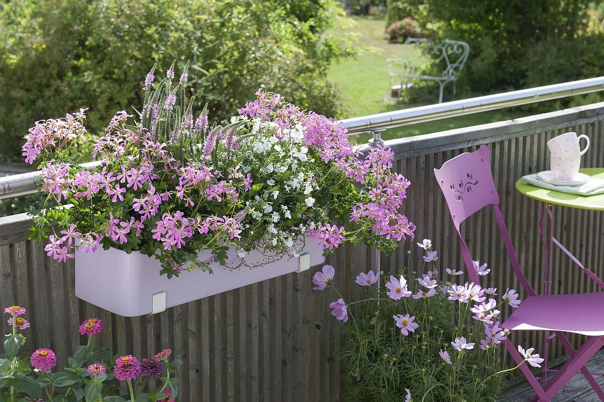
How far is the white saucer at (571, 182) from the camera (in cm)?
275.4
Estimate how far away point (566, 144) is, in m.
2.734
